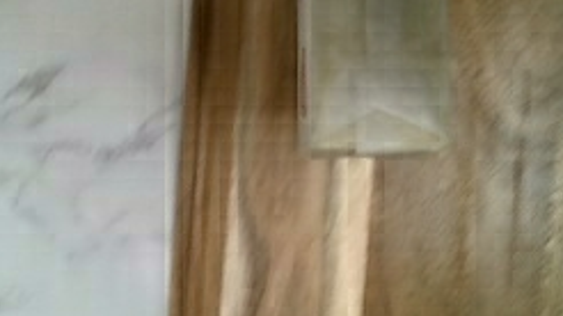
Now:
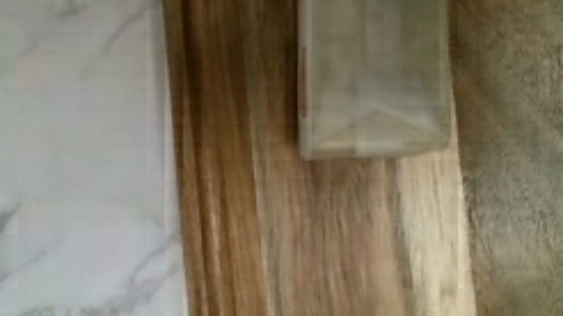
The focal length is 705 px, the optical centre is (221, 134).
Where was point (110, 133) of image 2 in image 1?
[144, 17]
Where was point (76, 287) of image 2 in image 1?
[102, 126]
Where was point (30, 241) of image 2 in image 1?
[72, 89]
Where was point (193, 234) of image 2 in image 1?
[194, 95]
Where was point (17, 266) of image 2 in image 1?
[59, 106]
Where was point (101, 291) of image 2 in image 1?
[120, 132]
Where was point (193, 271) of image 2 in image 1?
[190, 121]
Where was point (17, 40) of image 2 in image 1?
out of view
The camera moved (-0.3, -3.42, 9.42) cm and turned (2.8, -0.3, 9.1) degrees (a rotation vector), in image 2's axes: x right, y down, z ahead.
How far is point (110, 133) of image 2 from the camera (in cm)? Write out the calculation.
In image 1: (144, 17)
Lens distortion: small
Without the rotation = (144, 17) rotated by (-2.8, 0.3, -9.1) degrees = (134, 65)
Shift in y = 65 − 133 = -68 px
Pixels from centre = 65 − 134 = -69 px
Depth = (focal length × move down − pixels from centre × move ahead) / shift = (705 × (-3.42) − (-69) × 9.42) / (-68) = (-2411.1 − (-649.98)) / (-68) = -1761.12 / (-68) = 25.9 cm
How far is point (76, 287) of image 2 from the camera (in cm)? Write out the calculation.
In image 1: (102, 126)
Lens distortion: small
Without the rotation = (102, 126) rotated by (-2.8, 0.3, -9.1) degrees = (109, 179)
Shift in y = 179 − 287 = -108 px
Pixels from centre = 179 − 134 = 45 px
Depth = (focal length × move down − pixels from centre × move ahead) / shift = (705 × (-3.42) − 45 × 9.42) / (-108) = (-2411.1 − 423.9) / (-108) = -2835 / (-108) = 26.2 cm
